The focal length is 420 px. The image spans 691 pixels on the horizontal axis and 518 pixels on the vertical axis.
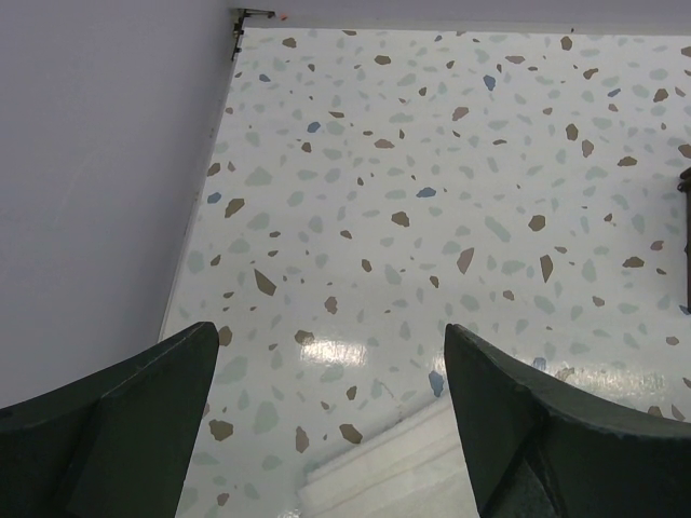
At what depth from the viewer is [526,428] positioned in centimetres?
8.2

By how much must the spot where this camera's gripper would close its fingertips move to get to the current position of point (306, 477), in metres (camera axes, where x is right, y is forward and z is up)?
(-0.028, 0.181, -0.145)

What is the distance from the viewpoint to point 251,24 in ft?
1.769

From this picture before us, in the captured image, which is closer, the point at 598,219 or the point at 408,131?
the point at 598,219

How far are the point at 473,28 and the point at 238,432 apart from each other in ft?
1.656

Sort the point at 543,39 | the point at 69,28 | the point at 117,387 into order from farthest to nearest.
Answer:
the point at 543,39 → the point at 69,28 → the point at 117,387

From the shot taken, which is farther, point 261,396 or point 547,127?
point 547,127

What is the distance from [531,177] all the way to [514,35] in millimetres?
187

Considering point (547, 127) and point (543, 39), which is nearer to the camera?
point (547, 127)

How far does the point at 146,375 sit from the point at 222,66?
1.670ft

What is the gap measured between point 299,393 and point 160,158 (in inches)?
10.78

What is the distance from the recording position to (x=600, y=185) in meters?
0.411

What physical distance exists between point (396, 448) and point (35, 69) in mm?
371

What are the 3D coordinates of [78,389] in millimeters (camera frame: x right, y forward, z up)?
(-57, 86, -26)

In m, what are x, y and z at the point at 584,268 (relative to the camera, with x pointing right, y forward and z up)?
(0.214, 0.386, -0.005)

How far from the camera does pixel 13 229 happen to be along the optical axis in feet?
0.898

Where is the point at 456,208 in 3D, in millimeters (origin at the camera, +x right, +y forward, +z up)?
(103, 416, 53)

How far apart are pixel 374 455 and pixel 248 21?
1.760ft

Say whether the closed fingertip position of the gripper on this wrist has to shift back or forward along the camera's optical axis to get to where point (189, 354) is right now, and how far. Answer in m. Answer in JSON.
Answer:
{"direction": "back", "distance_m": 0.027}

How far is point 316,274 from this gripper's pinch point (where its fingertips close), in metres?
0.259

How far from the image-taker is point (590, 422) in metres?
0.065

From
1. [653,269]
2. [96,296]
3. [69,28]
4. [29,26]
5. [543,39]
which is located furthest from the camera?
[543,39]

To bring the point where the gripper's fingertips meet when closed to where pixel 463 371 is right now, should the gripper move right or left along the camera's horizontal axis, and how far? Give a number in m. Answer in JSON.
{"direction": "right", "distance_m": 0.041}

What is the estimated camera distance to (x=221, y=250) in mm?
422

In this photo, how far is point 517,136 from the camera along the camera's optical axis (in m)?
0.437

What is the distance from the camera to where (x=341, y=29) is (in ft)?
1.661

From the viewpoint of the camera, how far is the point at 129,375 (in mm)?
93
